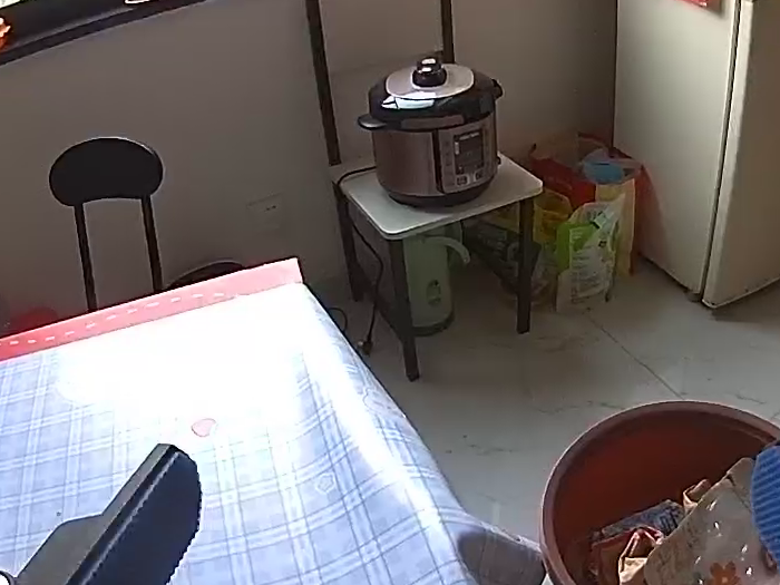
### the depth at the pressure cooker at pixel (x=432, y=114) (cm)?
133.2 centimetres

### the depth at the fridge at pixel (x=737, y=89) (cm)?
142.8 centimetres

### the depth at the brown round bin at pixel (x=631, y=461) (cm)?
60.7 centimetres

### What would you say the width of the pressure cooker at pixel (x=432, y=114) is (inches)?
10.9 inches

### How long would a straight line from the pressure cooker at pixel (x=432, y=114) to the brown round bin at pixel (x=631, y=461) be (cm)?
88.9 centimetres

